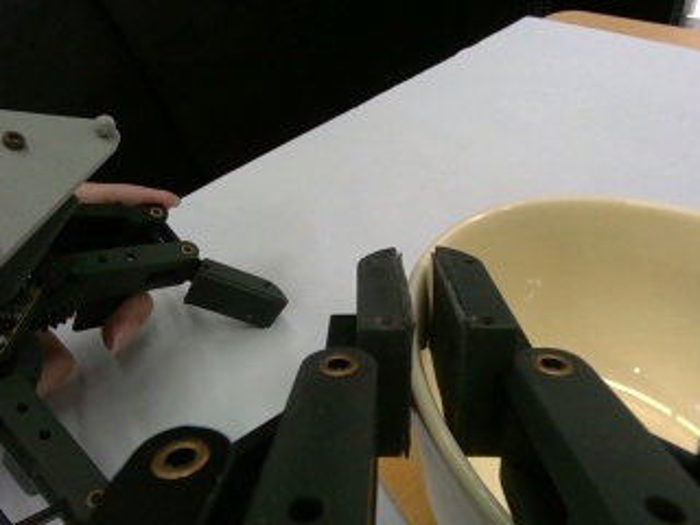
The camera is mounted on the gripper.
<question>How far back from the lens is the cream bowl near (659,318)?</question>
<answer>Approximately 0.145 m</answer>
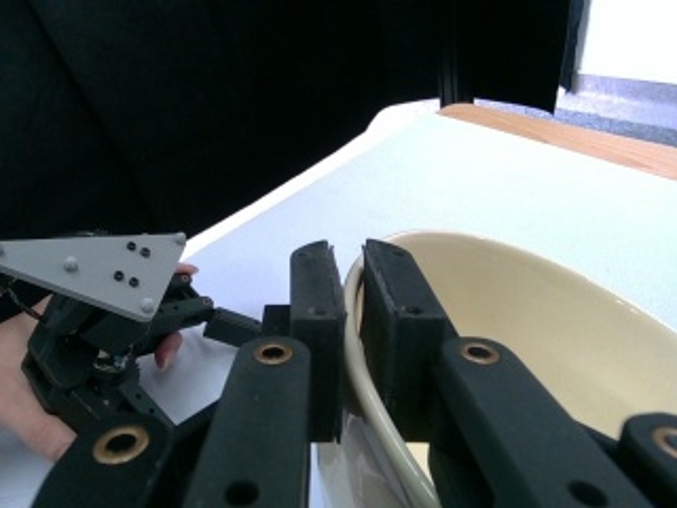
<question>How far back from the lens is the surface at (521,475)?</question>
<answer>Approximately 0.050 m</answer>
